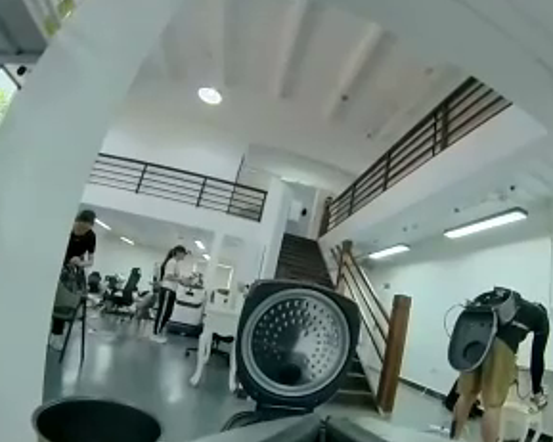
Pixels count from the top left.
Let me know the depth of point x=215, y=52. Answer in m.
around 5.739 m
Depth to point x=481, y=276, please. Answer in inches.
around 123.4 in
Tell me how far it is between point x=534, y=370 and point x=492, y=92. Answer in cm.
around 264.1 cm
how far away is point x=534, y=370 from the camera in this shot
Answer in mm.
around 1420 mm
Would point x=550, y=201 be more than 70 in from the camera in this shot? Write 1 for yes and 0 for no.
1
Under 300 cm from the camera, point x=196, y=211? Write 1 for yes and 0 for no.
0
